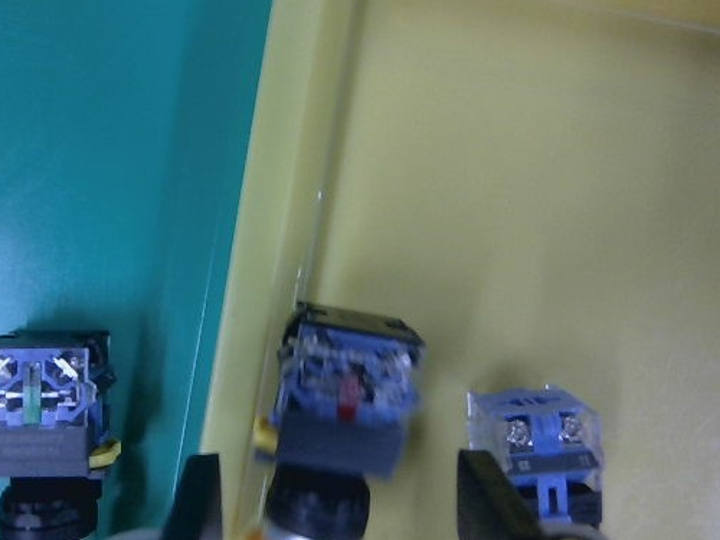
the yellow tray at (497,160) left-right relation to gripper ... right
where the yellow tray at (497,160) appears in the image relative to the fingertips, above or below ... above
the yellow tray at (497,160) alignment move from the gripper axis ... right 6 centimetres, then up 8 centimetres
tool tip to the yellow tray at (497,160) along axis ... 7 centimetres
